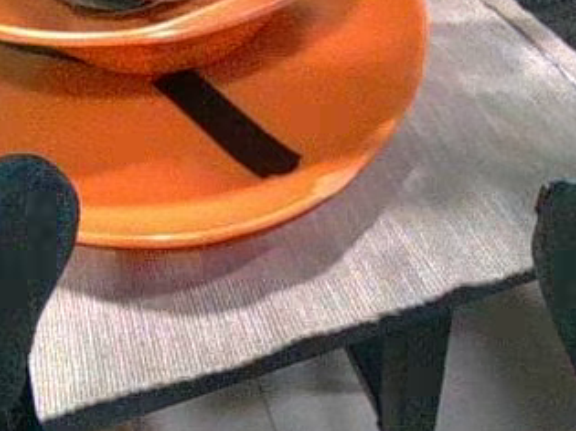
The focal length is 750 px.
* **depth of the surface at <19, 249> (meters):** 0.083
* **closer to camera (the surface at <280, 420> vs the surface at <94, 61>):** surface at <94, 61>
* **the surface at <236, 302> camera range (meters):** 0.223
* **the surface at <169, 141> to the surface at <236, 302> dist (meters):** 0.068
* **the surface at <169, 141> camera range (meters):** 0.259
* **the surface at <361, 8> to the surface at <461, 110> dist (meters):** 0.061
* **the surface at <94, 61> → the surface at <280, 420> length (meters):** 0.683
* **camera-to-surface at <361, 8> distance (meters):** 0.295
